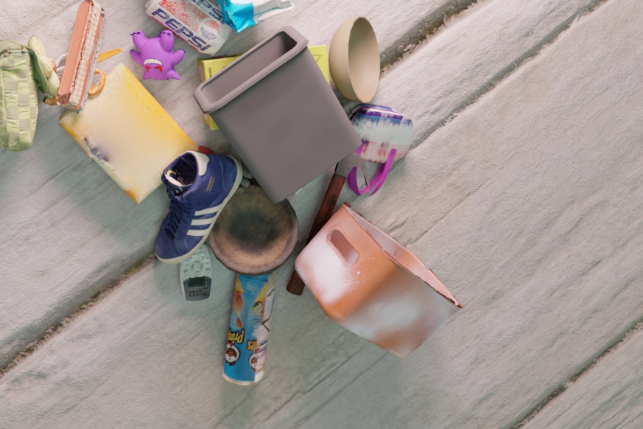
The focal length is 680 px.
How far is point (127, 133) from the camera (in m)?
1.102
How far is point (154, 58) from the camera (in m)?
1.109
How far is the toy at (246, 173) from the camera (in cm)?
120.3
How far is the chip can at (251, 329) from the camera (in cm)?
127.1
